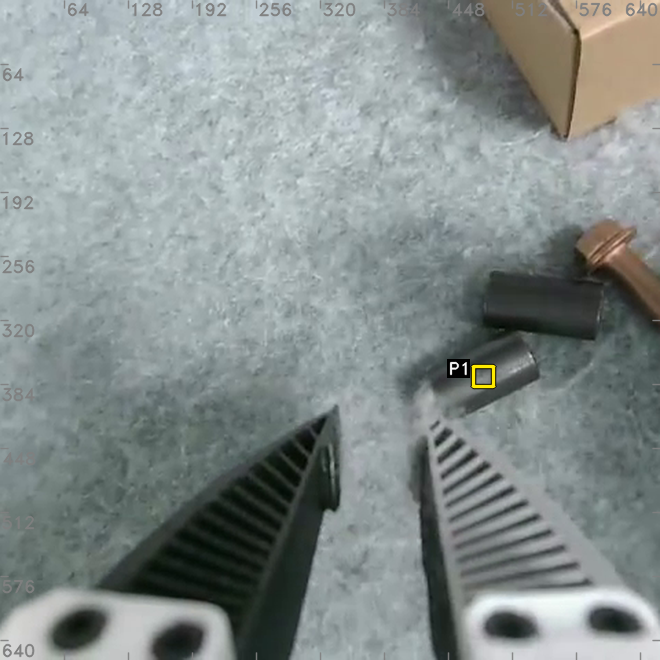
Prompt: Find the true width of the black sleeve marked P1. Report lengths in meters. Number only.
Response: 0.016

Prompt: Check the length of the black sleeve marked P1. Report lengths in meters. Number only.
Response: 0.030

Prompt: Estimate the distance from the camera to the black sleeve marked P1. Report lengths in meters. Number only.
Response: 0.180

